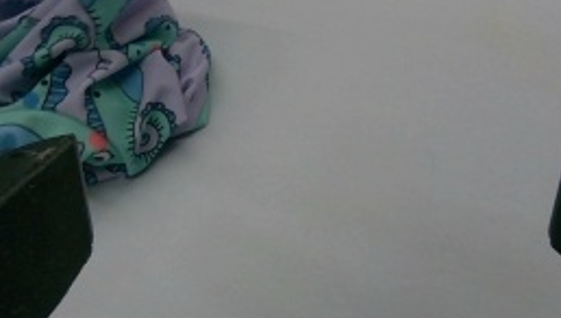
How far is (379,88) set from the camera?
0.796ft

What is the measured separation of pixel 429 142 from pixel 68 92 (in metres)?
0.16

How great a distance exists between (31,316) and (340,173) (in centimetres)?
14.6

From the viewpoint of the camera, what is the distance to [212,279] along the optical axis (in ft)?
0.56

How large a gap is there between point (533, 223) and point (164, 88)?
0.17 m

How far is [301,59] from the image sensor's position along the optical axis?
0.887ft

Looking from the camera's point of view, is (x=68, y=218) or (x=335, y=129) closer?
(x=68, y=218)

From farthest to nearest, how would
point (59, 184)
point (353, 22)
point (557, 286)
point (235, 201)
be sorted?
point (353, 22) > point (235, 201) > point (557, 286) > point (59, 184)

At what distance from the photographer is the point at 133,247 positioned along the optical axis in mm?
185

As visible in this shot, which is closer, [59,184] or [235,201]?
[59,184]

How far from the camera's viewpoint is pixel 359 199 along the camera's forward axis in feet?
0.62

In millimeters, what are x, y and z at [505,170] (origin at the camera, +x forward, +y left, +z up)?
(191, -92, -5)

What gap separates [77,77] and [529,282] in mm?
191

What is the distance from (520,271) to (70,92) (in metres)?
0.18

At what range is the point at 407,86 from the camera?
241mm

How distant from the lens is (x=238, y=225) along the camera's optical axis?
0.19 m

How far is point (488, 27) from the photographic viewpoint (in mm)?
272

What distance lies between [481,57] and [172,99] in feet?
0.54

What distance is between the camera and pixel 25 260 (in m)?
0.07

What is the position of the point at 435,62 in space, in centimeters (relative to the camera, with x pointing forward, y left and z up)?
(25.4, -8.4, 5.2)

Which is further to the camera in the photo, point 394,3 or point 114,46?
point 394,3

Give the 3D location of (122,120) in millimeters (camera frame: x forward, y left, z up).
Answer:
(209, 69, 17)

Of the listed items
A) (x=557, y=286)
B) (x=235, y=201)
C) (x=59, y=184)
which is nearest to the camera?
(x=59, y=184)
